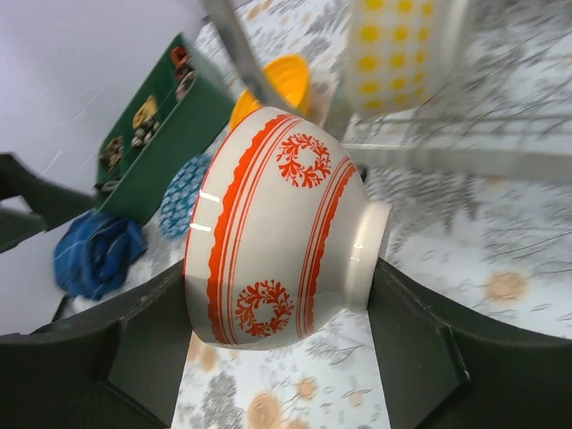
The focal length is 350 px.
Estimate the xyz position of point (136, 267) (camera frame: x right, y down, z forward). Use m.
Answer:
(-0.257, 0.084, 0.600)

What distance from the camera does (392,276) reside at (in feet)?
0.38

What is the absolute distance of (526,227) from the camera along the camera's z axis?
0.741 feet

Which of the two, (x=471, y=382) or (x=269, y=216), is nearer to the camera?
(x=471, y=382)

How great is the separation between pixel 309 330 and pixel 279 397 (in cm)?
20.5

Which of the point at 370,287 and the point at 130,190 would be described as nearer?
the point at 370,287

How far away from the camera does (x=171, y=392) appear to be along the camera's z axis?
111mm

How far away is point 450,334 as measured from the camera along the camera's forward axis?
0.238 ft

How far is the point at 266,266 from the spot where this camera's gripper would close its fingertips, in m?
0.03

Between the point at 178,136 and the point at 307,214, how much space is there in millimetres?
471

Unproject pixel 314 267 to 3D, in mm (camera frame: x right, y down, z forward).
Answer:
(10, 17, 121)

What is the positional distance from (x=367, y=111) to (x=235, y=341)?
0.18m

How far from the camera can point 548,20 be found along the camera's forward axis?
0.27m

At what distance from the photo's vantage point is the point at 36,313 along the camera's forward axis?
2.460 feet

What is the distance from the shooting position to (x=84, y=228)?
693mm

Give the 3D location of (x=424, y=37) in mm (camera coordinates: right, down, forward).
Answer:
(78, -103, 197)

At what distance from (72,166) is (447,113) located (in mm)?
747

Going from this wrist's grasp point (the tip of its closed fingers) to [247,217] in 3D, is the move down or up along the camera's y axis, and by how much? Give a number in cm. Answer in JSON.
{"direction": "up", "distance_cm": 1.9}

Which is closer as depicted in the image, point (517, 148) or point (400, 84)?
point (400, 84)

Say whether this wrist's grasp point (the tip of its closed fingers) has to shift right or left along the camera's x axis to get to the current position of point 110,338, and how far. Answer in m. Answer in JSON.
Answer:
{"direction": "left", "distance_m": 0.036}

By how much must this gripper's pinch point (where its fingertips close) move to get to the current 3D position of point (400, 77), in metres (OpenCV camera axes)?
(0.071, -0.105, 0.062)

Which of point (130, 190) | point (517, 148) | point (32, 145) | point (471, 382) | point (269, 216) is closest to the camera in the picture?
point (471, 382)

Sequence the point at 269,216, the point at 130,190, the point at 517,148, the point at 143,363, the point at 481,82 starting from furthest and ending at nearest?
the point at 130,190, the point at 481,82, the point at 517,148, the point at 269,216, the point at 143,363

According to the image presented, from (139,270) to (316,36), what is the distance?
1.499 ft

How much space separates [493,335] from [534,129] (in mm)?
238

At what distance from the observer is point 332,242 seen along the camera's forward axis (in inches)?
4.91

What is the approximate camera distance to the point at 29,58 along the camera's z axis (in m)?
0.67
